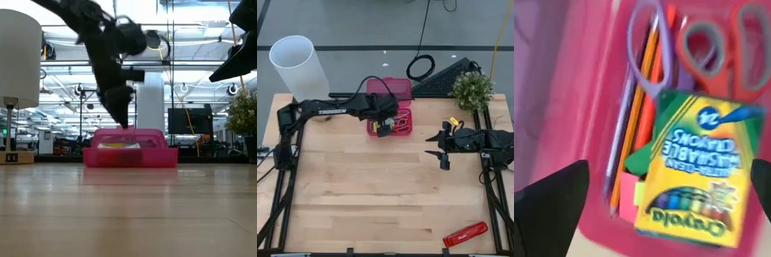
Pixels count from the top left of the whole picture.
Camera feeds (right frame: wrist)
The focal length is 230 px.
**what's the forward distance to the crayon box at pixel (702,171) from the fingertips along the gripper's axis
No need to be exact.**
~4 cm

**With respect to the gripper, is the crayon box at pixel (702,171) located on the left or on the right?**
Right

